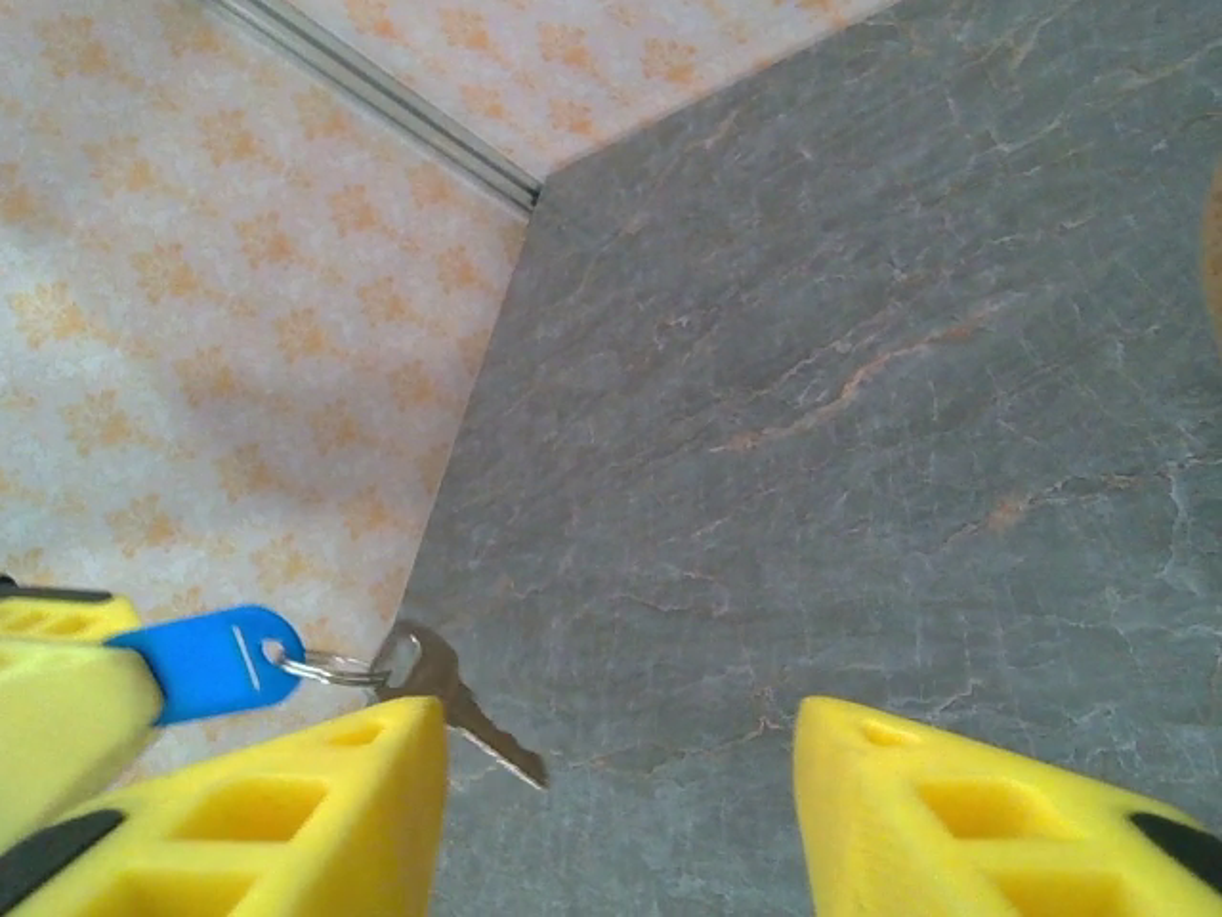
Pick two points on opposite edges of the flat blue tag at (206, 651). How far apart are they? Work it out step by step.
Physical size: about 2.2 cm
Edge pixels: (199, 615), (219, 715)
Apparent size = sqrt((219 - 199)^2 + (715 - 615)^2) = 102 px
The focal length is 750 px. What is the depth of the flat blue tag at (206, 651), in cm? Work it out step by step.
Distance from the camera = focal length * physical size / apparent size = 750 * 2.2 / 102 = 16.2 cm
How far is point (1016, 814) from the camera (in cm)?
7.0
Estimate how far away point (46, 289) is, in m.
0.608
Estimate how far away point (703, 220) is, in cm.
56.3
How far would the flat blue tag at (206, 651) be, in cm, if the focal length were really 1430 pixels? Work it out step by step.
Distance from the camera = focal length * physical size / apparent size = 1430 * 2.2 / 102 = 30.8 cm
